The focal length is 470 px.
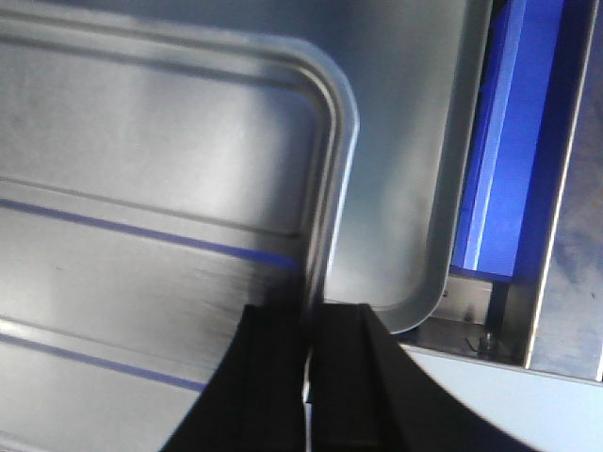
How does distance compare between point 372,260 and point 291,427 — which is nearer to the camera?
point 291,427

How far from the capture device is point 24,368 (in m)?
0.143

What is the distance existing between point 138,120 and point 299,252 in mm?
56

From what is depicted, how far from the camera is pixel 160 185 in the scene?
4.96 inches

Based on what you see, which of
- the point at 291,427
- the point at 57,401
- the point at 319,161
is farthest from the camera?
the point at 57,401

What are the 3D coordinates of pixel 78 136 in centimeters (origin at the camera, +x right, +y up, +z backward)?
(-6.1, 2.0, -12.7)

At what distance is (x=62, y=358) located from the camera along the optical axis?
0.141 metres

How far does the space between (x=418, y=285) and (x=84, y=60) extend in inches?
8.02

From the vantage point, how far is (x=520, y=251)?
25.3 cm

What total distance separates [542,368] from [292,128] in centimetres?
20.6

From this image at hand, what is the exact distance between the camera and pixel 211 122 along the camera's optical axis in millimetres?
120

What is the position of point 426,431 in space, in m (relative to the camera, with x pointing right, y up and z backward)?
(0.016, -0.030, -0.062)

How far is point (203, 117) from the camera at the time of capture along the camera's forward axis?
12.0 cm

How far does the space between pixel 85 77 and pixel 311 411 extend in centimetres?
10.1

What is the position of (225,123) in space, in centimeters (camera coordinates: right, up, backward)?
(-2.0, 2.2, -11.9)

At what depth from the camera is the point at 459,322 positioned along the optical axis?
276 mm

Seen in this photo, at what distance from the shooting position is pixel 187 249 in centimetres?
12.6

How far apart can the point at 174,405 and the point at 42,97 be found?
94 millimetres

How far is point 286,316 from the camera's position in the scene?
104 mm

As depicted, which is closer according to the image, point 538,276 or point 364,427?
point 364,427

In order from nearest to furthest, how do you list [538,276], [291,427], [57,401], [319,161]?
[291,427], [319,161], [57,401], [538,276]

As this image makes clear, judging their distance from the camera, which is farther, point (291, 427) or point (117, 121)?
point (117, 121)

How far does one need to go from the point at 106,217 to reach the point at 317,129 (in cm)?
6.4
